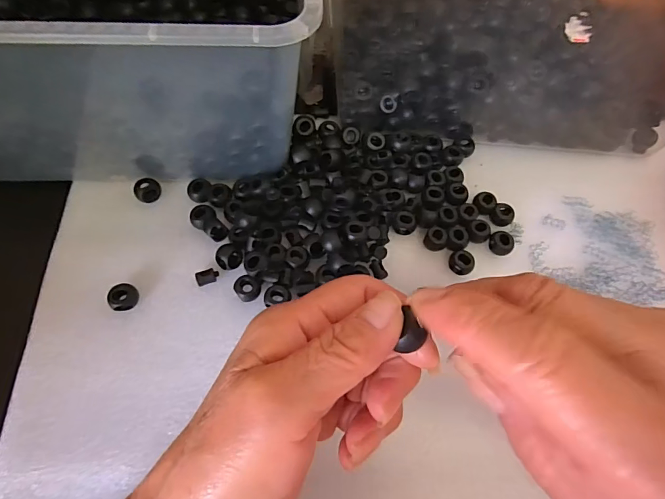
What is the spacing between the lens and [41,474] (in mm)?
264

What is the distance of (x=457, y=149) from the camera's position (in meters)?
0.354

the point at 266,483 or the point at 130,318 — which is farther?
the point at 130,318

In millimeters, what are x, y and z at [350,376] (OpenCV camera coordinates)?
(6, 44, 143)

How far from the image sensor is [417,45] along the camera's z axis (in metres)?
0.343

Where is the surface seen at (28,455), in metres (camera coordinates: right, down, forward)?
(-0.194, 0.131, 0.271)

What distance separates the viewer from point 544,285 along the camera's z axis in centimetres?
12.1

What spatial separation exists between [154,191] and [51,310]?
11.4 cm

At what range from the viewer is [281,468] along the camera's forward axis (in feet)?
0.428

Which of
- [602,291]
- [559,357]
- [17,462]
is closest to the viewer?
[559,357]

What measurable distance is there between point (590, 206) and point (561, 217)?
3.5 cm

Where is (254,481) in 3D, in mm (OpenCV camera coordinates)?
(-23, 70, 127)

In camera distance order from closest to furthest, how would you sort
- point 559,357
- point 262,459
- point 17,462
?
point 559,357 → point 262,459 → point 17,462

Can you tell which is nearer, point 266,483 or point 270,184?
point 266,483

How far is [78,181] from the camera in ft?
1.202

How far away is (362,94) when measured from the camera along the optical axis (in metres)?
0.339

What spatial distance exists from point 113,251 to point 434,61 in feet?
0.985

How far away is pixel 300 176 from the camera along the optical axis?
328 mm

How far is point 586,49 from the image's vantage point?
36.2 centimetres

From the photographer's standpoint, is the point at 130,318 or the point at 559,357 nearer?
the point at 559,357

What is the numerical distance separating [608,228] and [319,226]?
24.7 centimetres

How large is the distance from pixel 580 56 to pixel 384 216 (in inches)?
8.99

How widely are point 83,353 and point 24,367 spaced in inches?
1.61
